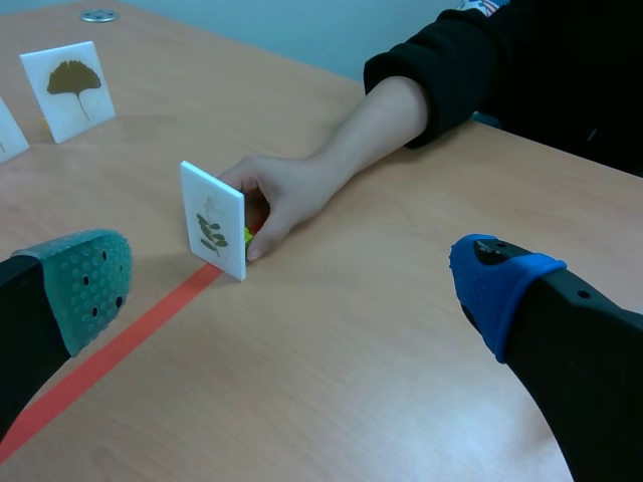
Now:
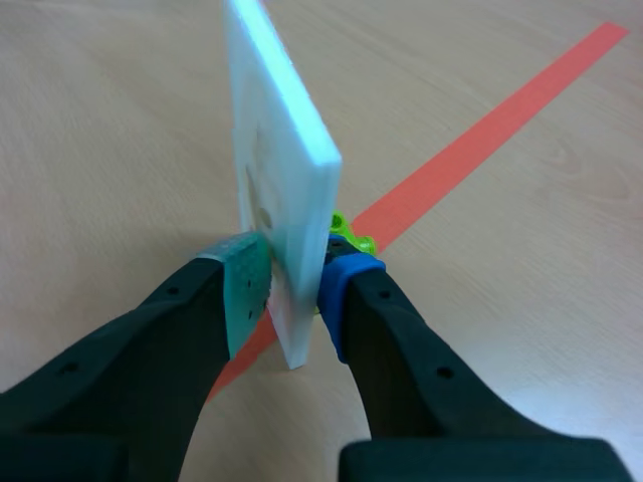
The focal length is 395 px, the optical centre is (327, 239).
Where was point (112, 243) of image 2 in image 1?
[141, 253]
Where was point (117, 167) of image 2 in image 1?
[134, 222]
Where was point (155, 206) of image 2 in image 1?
[157, 236]
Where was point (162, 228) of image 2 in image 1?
[162, 244]
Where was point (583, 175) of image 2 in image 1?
[355, 198]
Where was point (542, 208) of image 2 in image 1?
[334, 214]
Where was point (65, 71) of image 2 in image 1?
[92, 180]
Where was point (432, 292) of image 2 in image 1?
[283, 253]
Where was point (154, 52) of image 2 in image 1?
[137, 164]
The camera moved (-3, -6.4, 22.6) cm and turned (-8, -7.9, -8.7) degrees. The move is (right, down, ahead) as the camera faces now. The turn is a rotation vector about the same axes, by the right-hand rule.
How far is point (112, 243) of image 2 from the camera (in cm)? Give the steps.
Match in image 1: (141, 253)
Lens distortion: small
Without the rotation = (141, 253) rotated by (8, 7.9, 8.7) degrees = (206, 175)
Shift in x = 206 - 112 = 94 px
Pixels from centre = 206 - 327 = -121 px
Depth = (focal length * move right - pixels from centre * move ahead) / shift = (395 * (-3) - (-121) * 22.6) / 94 = (-1185 - (-2734.6)) / 94 = 1549.6 / 94 = 16.5 cm
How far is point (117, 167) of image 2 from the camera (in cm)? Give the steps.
Match in image 1: (134, 222)
Lens distortion: small
Without the rotation = (134, 222) rotated by (8, 7.9, 8.7) degrees = (203, 144)
Shift in x = 203 - 117 = 86 px
Pixels from centre = 203 - 327 = -124 px
Depth = (focal length * move right - pixels from centre * move ahead) / shift = (395 * (-3) - (-124) * 22.6) / 86 = (-1185 - (-2802.4)) / 86 = 1617.4 / 86 = 18.8 cm
